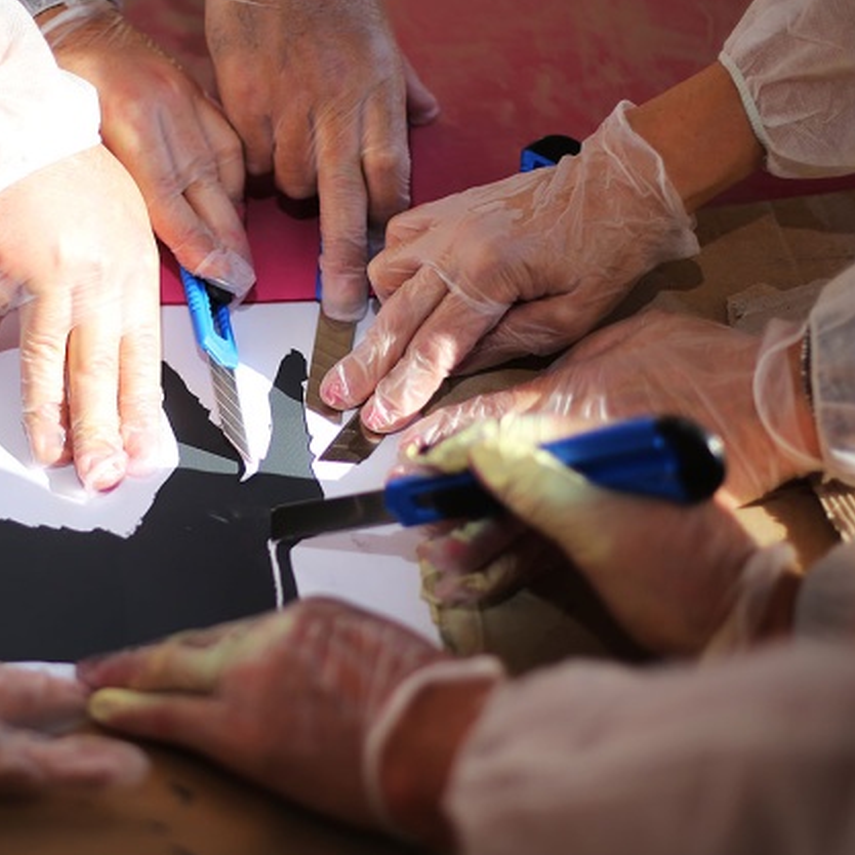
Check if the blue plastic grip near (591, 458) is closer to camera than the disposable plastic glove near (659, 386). yep
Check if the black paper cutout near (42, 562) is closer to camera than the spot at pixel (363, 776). nope
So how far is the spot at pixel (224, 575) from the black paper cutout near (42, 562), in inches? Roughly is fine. approximately 3 in
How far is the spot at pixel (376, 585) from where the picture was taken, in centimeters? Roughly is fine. approximately 68 cm
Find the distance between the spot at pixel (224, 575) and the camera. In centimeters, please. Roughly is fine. approximately 68 cm
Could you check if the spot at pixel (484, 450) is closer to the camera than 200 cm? yep
